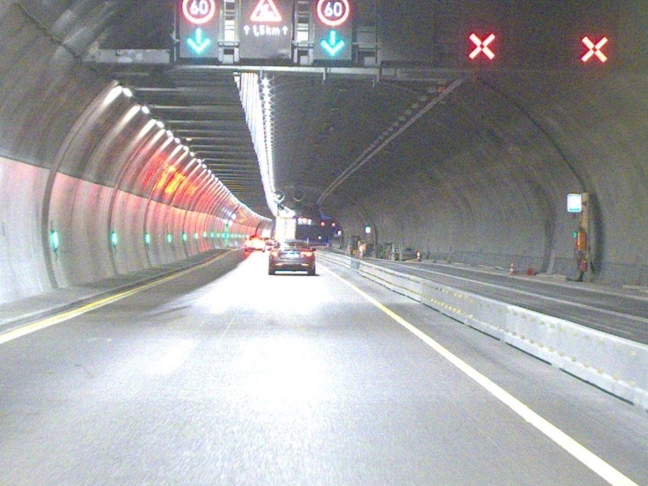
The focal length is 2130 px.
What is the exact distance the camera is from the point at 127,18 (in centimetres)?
4388

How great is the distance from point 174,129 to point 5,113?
3506 cm

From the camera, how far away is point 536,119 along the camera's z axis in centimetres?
7685

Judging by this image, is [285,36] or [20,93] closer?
[20,93]

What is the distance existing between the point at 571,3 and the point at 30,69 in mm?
12496

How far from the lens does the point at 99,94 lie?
5065 centimetres

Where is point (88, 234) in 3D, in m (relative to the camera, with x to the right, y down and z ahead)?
(-6.66, -0.23, 60.17)

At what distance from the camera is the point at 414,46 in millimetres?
45391

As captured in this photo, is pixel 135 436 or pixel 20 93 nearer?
pixel 135 436

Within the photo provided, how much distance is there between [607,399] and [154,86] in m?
37.8

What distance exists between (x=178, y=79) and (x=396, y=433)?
1464 inches

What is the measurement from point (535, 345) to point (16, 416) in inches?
507

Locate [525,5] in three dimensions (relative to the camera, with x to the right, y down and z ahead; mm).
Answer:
(4316, -5055, 45612)

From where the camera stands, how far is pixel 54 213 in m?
51.7

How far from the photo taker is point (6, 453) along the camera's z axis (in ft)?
48.2

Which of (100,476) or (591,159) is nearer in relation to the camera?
(100,476)

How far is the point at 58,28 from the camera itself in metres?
38.7

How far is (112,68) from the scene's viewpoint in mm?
48676

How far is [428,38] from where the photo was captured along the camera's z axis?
45369mm

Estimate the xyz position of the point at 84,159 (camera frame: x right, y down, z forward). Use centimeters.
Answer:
(-626, -217, 5566)

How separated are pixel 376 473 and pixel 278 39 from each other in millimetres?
32224

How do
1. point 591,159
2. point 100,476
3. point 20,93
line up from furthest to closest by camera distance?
point 591,159, point 20,93, point 100,476

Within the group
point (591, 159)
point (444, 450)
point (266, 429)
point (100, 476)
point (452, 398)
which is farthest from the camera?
point (591, 159)
